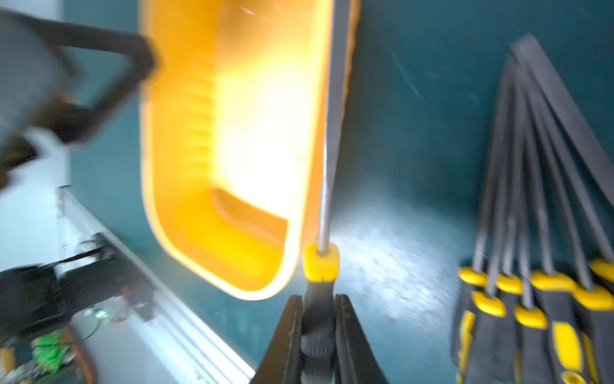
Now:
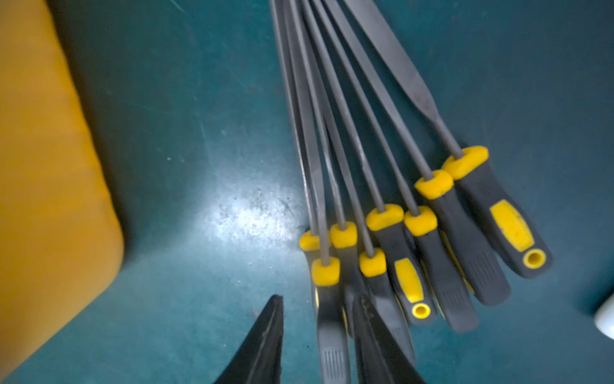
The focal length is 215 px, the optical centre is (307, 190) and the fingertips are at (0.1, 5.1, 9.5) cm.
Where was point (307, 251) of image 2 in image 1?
[466, 281]
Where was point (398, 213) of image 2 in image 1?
[567, 282]
